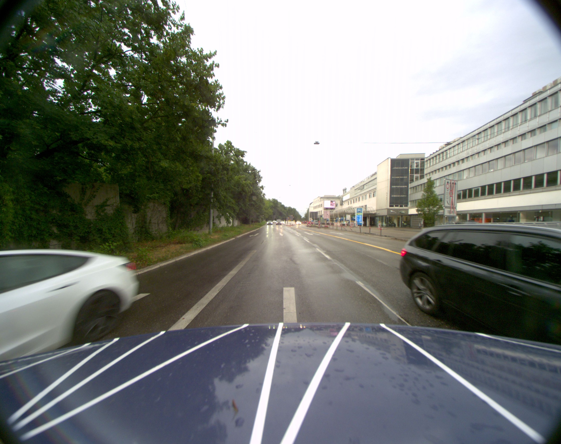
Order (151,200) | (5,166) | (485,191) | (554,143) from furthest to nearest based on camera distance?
(485,191) → (554,143) → (151,200) → (5,166)

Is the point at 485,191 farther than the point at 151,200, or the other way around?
the point at 485,191

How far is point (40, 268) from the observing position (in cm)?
247

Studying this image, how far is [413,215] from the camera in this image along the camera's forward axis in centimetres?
5249

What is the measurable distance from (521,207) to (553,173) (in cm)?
484

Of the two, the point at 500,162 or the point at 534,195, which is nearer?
the point at 534,195

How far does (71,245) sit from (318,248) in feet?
36.1

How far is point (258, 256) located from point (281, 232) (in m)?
18.3

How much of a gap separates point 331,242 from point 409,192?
50400mm

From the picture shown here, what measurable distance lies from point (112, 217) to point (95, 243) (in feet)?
4.39

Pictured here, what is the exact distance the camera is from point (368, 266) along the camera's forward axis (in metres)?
6.98

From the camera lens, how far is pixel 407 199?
53206 mm

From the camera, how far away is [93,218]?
8.28 m

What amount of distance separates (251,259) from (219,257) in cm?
181

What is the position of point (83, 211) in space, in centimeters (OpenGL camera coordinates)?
(-810, 53, -806)

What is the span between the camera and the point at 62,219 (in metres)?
7.49

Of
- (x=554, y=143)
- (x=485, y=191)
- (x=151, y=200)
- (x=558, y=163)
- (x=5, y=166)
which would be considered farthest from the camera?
(x=485, y=191)

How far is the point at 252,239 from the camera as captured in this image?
18007 mm

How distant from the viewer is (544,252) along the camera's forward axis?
6.43 ft

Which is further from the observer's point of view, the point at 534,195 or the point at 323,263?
the point at 534,195

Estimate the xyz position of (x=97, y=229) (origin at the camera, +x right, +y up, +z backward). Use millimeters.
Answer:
(-7427, -203, -7932)

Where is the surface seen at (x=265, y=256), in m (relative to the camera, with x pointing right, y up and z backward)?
(-0.80, -1.56, -9.62)

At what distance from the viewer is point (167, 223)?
1355 cm
